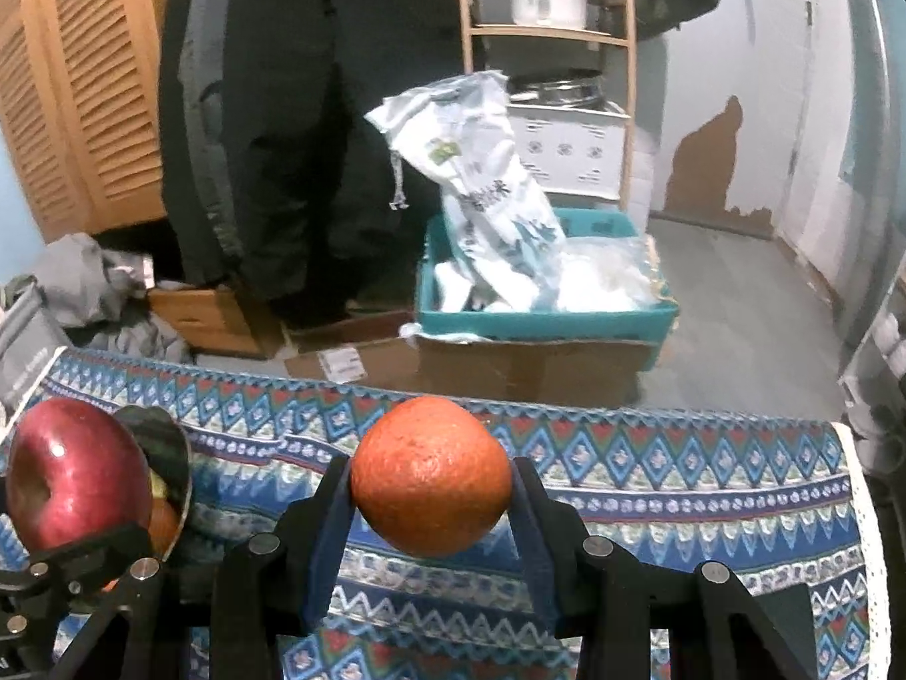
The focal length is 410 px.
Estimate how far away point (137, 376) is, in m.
0.443
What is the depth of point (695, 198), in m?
1.299
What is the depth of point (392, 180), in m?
0.556
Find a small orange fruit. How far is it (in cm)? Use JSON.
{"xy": [430, 476], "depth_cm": 9.4}
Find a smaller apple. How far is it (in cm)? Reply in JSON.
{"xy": [104, 479], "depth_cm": 10.7}
